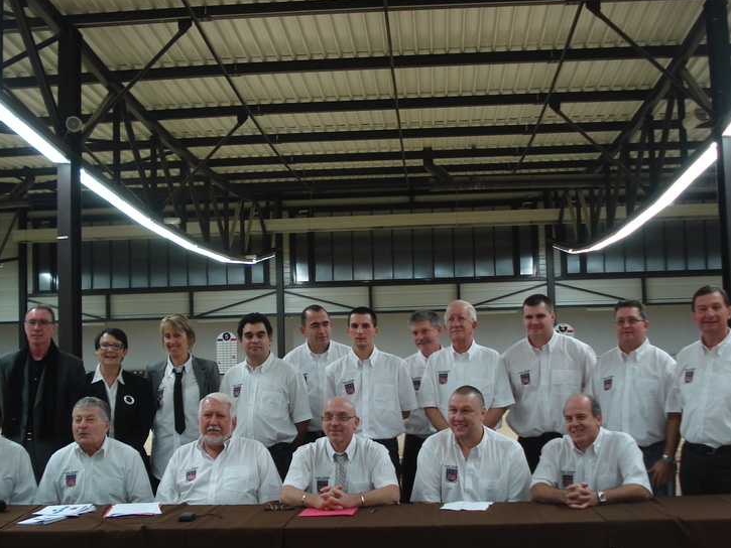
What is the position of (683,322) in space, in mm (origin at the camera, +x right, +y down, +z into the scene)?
(8928, 1380, 18054)

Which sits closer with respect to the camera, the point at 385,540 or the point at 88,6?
the point at 385,540

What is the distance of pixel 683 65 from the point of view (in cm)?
776

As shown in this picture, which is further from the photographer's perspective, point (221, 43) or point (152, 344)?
point (152, 344)

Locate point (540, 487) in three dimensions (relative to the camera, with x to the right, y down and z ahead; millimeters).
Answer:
(968, 1179, 3513)

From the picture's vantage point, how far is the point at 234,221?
1348cm

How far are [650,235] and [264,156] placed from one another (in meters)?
11.4

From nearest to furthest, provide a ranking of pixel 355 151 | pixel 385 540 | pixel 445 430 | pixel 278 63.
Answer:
pixel 385 540, pixel 445 430, pixel 278 63, pixel 355 151

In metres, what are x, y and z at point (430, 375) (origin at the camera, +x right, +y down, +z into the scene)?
(0.49, 0.77, 4.83)

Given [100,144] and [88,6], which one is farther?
[100,144]

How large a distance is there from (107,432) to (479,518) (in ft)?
8.61

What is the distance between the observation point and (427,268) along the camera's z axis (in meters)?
18.1

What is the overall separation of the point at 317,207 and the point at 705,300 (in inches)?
562

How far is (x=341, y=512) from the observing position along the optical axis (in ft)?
11.2

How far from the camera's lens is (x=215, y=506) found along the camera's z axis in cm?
356

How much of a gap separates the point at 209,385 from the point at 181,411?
0.27 meters

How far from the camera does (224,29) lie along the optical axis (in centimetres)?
739

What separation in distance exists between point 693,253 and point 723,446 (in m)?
15.6

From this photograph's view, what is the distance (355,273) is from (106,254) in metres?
7.46

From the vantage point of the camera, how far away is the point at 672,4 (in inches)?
278

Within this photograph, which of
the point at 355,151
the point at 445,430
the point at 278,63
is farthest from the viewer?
the point at 355,151

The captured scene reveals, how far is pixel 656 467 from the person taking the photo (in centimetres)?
425

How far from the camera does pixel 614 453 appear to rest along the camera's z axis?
370 cm
